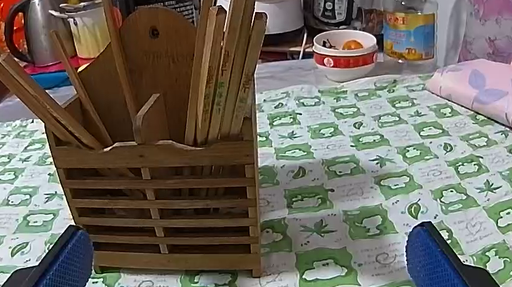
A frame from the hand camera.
Operator: Tell me how wide the bowl near column 341, row 64 is. Measure in centimetres. No need to be exact. Write numbers in words.
Robot: Eleven centimetres
Operator: Which of the bowl near column 341, row 64 and the pink cloth near column 511, row 104 is at the front, depth-wise?
Robot: The pink cloth
Operator: The slatted wooden utensil holder — depth, in centimetres? No need to be exact. Write numbers in words.
Robot: Twenty-five centimetres
